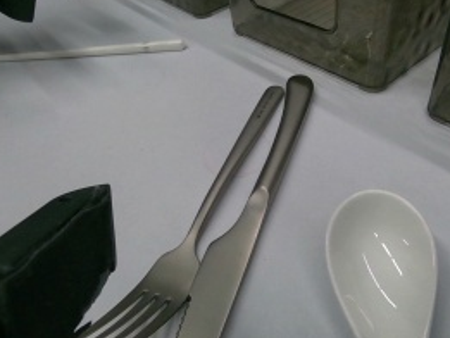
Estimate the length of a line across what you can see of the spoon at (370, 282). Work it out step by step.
Actual size: about 3.8 cm
Edge pixels: (331, 282), (437, 282)
Size in pixels = 437 - 331 = 106 px
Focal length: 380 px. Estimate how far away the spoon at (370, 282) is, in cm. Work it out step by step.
Depth = focal length * actual size / size in pixels = 380 * 3.8 / 106 = 13.6 cm
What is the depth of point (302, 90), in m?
0.24
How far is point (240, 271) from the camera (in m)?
0.16
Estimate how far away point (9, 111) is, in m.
0.28
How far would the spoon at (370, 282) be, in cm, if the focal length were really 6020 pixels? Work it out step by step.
Depth = focal length * actual size / size in pixels = 6020 * 3.8 / 106 = 215.8 cm
